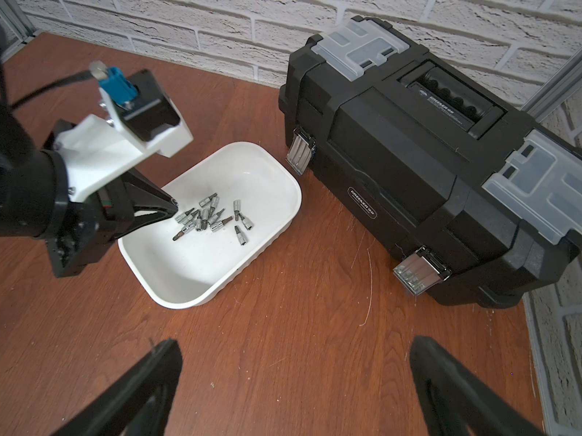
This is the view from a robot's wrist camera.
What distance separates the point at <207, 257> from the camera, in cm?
38.9
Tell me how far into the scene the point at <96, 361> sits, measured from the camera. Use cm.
32.7
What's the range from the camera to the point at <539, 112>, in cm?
45.4
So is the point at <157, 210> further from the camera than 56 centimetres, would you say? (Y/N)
N
